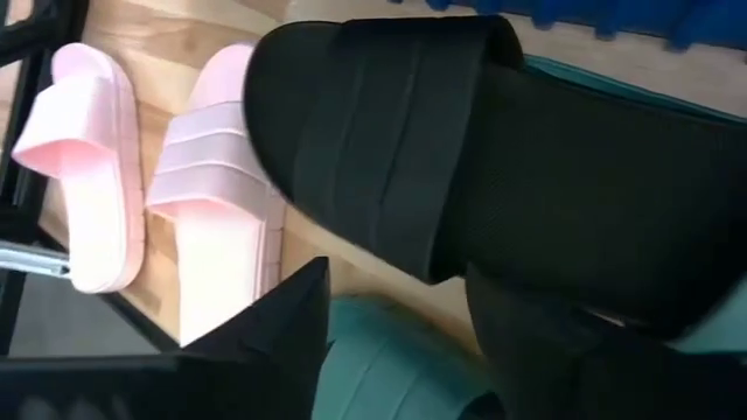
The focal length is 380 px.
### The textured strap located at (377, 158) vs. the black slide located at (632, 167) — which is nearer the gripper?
the textured strap

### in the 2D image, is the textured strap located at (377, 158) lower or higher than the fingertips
higher

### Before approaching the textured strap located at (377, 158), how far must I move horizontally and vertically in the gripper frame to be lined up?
left by 0.9 cm, up by 2.1 cm

